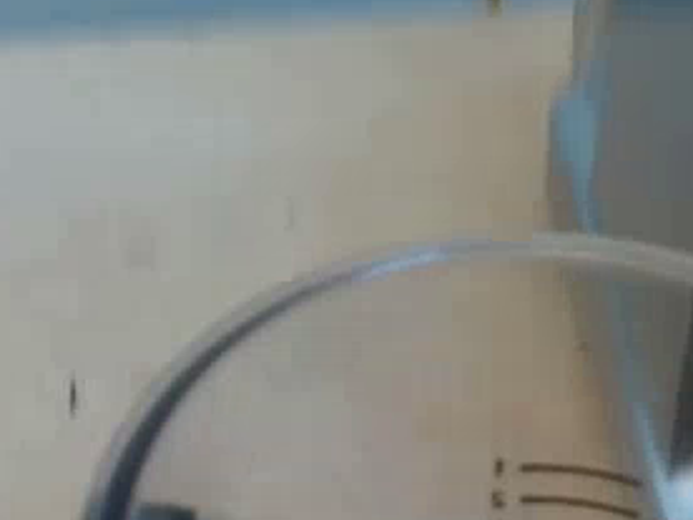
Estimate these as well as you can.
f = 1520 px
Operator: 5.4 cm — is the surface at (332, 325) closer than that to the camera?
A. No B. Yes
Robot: A. No
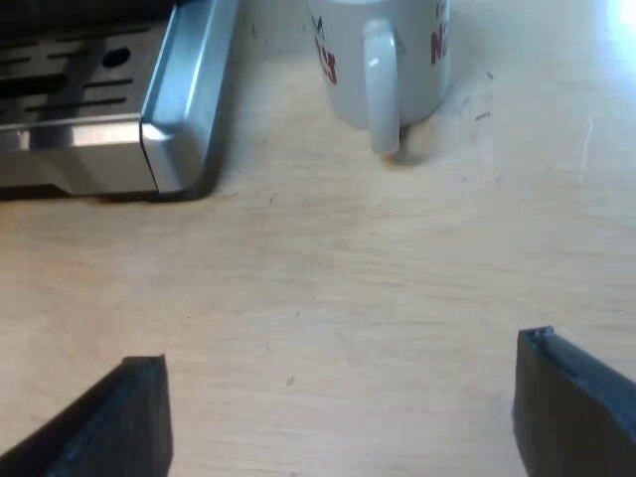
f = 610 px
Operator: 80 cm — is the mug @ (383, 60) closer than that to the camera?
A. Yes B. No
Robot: A. Yes
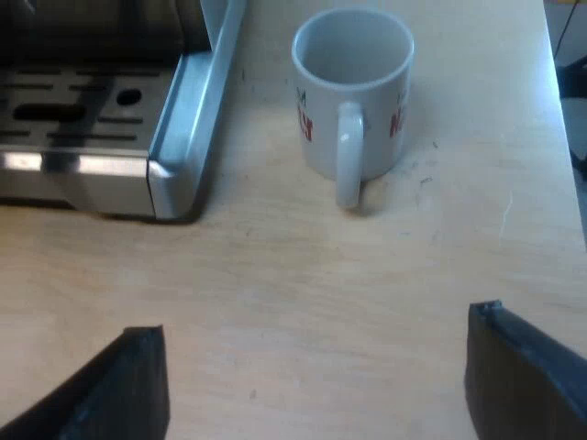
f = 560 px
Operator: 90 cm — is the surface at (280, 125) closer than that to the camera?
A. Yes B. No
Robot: A. Yes
